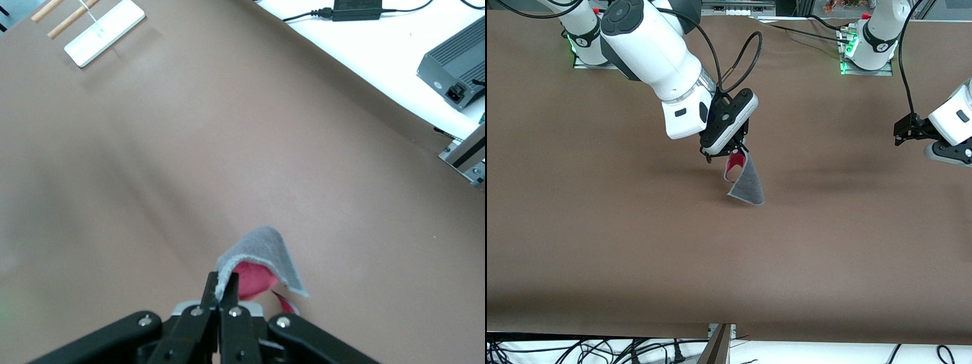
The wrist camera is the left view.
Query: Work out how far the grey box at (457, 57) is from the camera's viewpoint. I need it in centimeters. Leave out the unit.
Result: 54.6
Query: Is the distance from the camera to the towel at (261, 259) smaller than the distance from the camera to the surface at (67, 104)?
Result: Yes
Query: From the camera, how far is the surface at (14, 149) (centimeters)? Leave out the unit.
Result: 76.3
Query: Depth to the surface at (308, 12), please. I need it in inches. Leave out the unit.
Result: 28.7
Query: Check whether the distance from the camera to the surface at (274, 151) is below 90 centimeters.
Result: Yes
